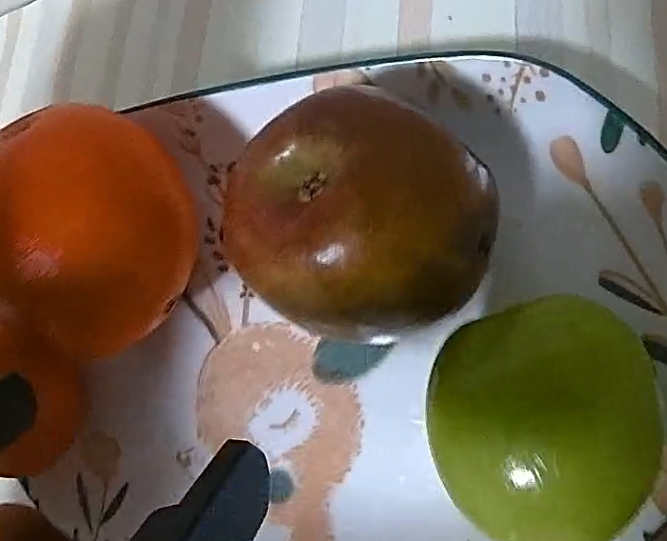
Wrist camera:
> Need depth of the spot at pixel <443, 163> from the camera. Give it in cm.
Approximately 12 cm
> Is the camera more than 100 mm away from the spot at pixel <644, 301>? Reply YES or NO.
YES
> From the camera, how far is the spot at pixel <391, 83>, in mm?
Approximately 158 mm
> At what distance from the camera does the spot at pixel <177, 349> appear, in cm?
Approximately 20 cm
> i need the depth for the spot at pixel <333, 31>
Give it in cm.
Approximately 20 cm
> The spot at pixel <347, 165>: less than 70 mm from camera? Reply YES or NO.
NO
